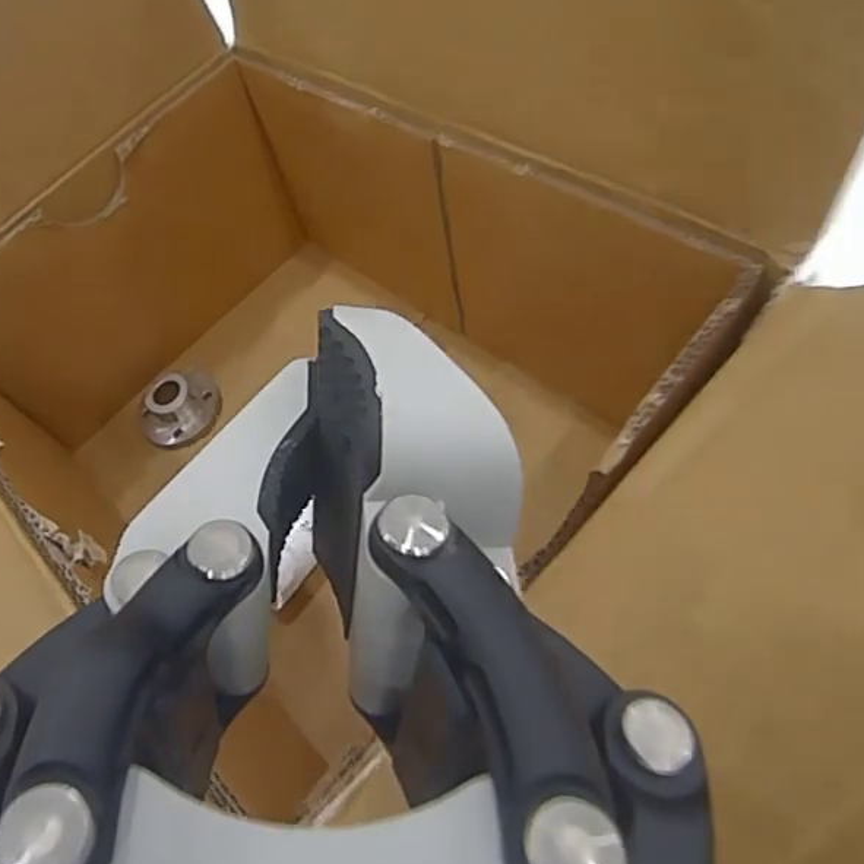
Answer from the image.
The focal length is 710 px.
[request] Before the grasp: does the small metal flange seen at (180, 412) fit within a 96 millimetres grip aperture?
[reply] yes
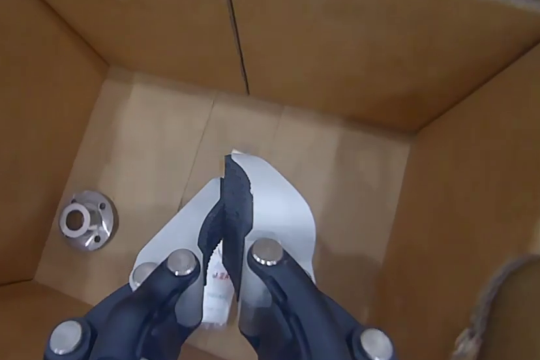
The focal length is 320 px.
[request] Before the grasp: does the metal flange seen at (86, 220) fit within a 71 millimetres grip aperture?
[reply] yes
